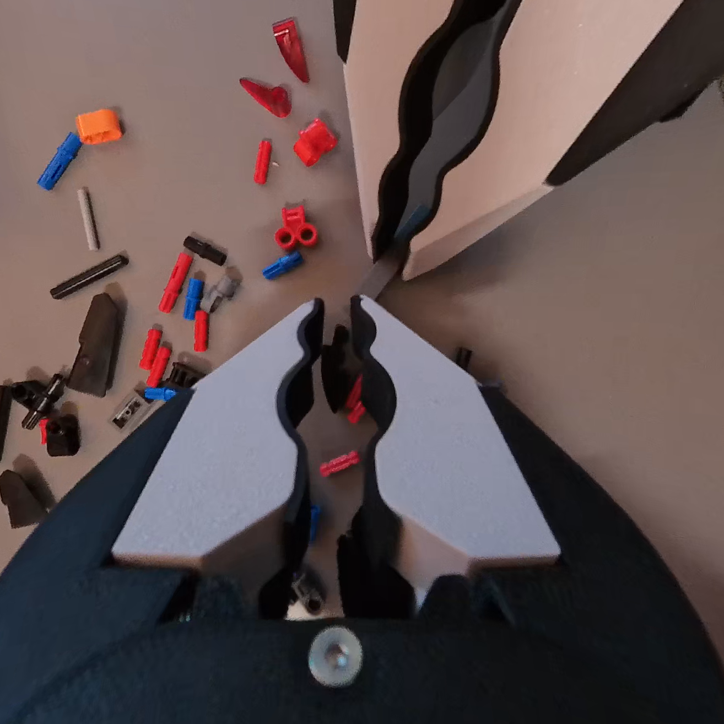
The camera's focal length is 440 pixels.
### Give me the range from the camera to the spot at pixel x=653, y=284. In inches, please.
6.7 inches.

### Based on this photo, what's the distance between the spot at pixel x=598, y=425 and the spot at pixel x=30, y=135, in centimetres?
24.6 centimetres.

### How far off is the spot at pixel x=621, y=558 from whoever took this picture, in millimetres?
66 millimetres.

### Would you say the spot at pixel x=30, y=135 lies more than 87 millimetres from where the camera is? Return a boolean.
True

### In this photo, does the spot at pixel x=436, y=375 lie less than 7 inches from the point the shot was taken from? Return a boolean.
True

